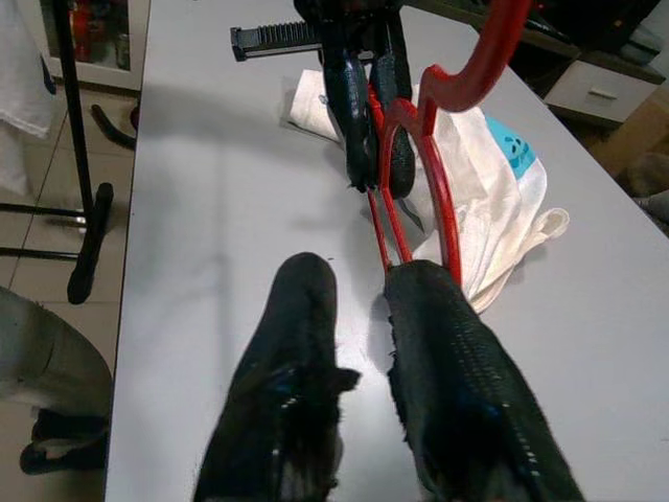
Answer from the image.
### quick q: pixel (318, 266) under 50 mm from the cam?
No

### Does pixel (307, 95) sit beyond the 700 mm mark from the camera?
No

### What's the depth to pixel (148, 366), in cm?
About 25.3 cm

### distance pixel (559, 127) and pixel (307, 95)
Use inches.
About 18.9 in

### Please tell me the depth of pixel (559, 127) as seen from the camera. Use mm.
About 715 mm

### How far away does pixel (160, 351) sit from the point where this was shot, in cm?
About 26.1 cm

